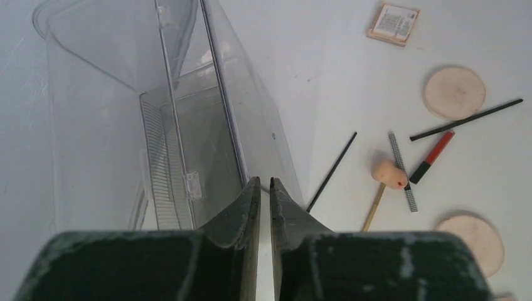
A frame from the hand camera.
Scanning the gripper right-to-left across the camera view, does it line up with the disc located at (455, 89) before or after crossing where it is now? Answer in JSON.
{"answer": "before"}
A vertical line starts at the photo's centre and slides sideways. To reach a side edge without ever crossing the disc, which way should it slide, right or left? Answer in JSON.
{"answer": "left"}
